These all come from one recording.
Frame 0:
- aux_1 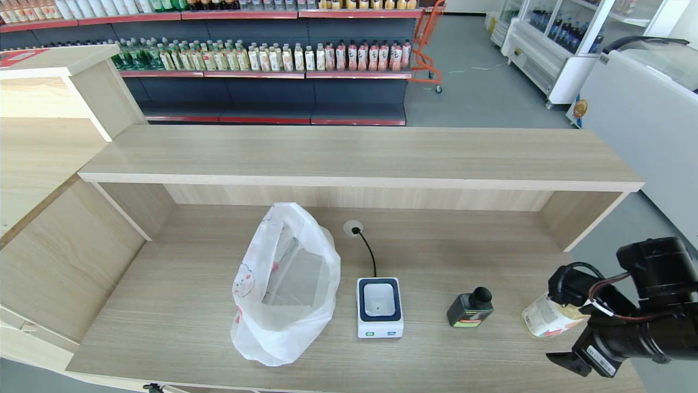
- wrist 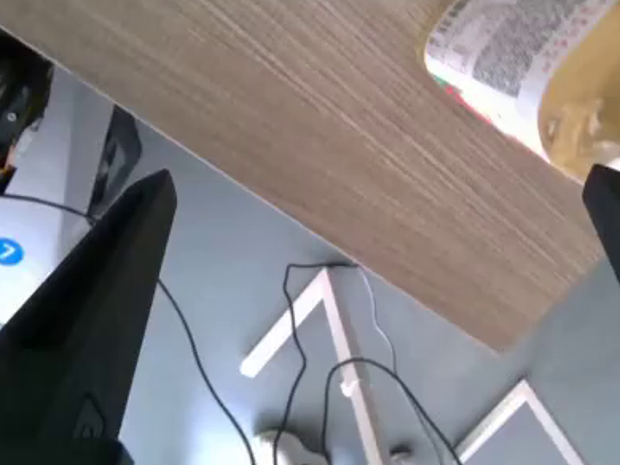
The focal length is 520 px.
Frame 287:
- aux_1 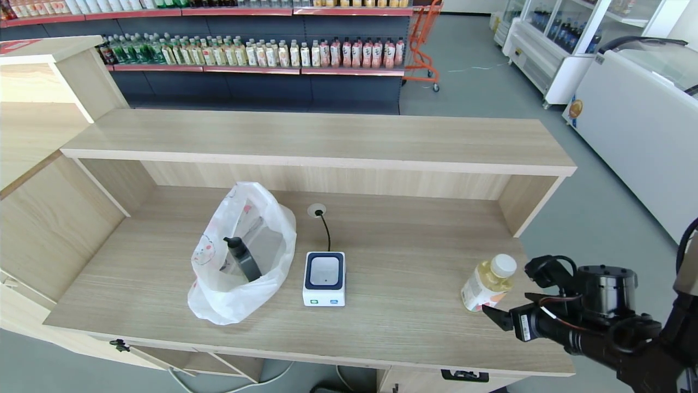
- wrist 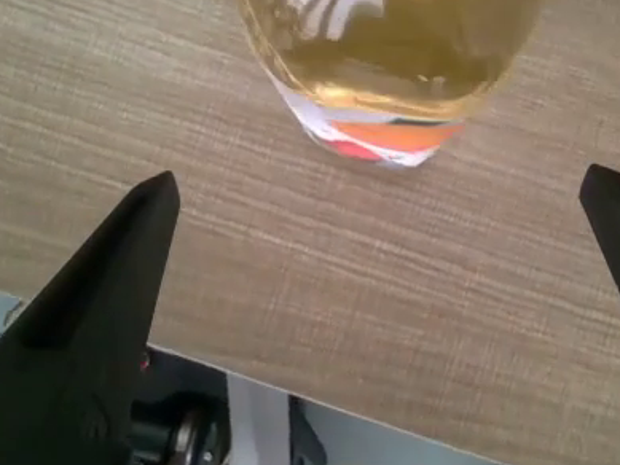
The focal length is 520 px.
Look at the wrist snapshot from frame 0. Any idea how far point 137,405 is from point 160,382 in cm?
Approximately 8.3 cm
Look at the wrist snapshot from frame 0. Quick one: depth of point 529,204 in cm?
Approximately 29.5 cm
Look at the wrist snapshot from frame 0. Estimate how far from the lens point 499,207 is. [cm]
Approximately 29.3 cm
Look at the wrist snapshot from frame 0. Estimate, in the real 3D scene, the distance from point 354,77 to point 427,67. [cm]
Approximately 3.6 cm
